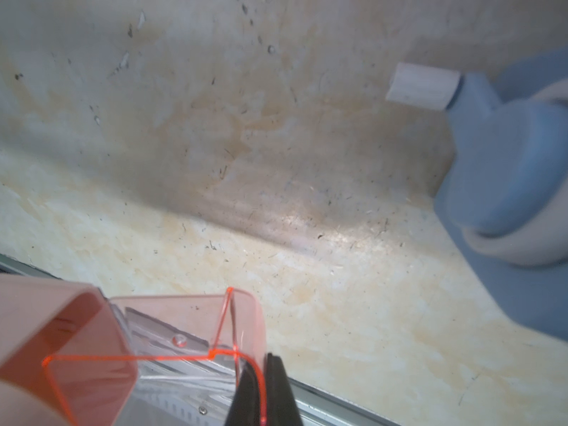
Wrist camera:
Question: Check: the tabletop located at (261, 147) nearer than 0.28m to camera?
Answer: Yes.

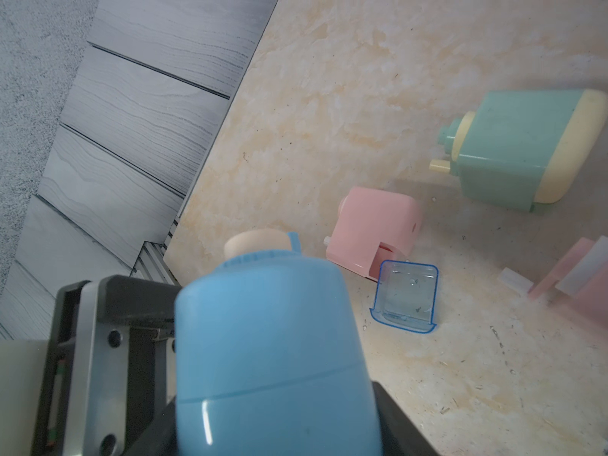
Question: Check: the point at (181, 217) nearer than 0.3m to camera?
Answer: No.

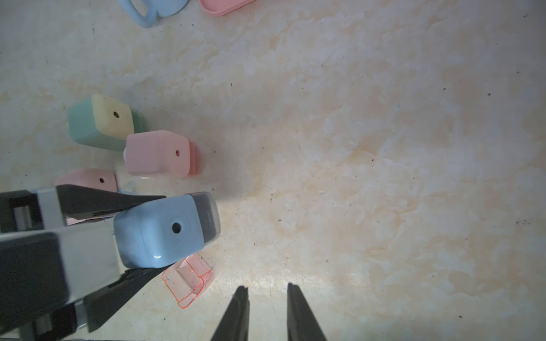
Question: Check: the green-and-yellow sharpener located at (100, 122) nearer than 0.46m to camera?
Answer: Yes.

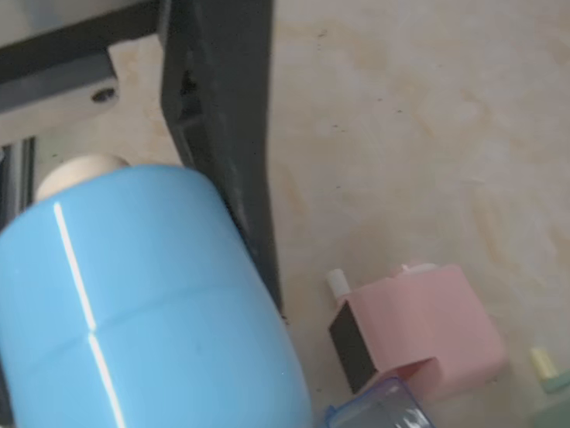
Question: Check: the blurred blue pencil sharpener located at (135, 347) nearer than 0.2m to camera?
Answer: Yes.

